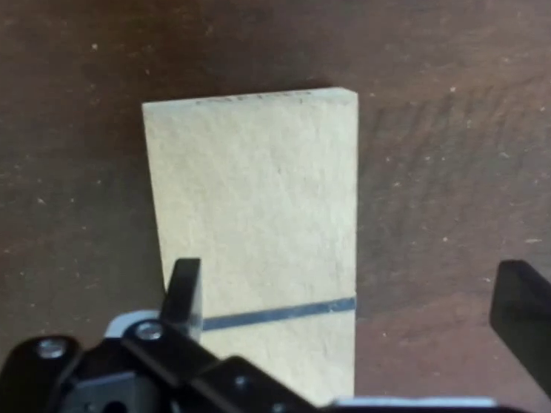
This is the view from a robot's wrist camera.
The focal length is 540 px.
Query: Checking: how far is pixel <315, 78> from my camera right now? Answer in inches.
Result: That's 9 inches.
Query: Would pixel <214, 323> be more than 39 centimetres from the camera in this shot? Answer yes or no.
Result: no
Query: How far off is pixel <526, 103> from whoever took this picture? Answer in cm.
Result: About 25 centimetres from the camera.
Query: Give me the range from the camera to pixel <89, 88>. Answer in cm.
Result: Pixel <89, 88> sits about 20 centimetres away.
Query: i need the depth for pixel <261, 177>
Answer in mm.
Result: Estimated at 206 millimetres.
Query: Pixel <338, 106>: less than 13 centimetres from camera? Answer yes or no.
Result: no
